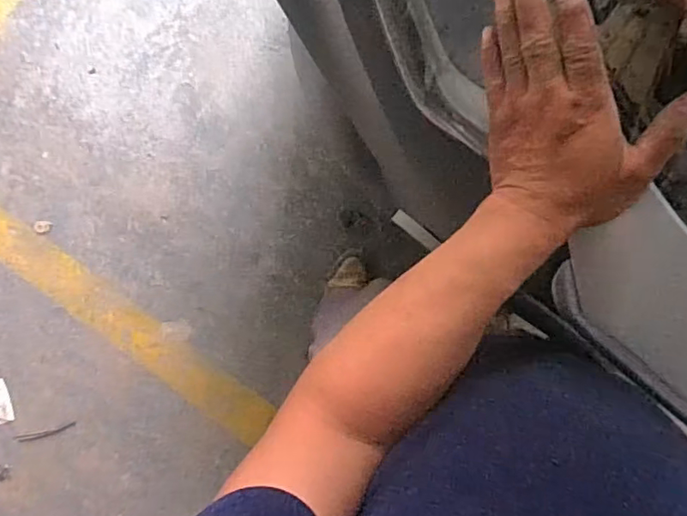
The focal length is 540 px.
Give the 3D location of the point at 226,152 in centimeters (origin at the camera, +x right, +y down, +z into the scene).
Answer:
(-28.4, -25.7, 130.4)

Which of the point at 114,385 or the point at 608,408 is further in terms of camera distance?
the point at 114,385

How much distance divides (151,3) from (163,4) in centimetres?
2.9

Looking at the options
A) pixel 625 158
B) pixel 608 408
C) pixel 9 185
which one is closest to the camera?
pixel 625 158

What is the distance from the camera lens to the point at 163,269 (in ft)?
4.360

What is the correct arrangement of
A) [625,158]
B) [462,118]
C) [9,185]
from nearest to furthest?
[625,158] < [462,118] < [9,185]

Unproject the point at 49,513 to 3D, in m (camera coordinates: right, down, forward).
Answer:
(-0.770, 0.668, 1.405)

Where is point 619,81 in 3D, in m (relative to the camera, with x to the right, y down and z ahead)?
(0.192, -0.123, 0.385)

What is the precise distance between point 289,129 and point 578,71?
100.3 centimetres

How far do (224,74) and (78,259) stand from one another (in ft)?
1.890

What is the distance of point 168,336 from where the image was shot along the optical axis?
4.398 ft

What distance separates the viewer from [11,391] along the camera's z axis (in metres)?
1.362

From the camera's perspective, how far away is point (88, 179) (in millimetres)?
1293

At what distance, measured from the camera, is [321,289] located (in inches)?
53.02

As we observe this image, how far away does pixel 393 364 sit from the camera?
14.73 inches

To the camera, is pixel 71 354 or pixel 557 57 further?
pixel 71 354

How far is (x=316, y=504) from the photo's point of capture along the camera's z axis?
0.962 feet

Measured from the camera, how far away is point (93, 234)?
1.310 meters

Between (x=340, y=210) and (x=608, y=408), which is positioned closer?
(x=608, y=408)

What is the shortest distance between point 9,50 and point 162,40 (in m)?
0.364

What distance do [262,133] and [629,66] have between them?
101.8cm

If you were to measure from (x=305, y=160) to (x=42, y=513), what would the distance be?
114.2cm

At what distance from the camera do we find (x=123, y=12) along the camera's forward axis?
48.96 inches
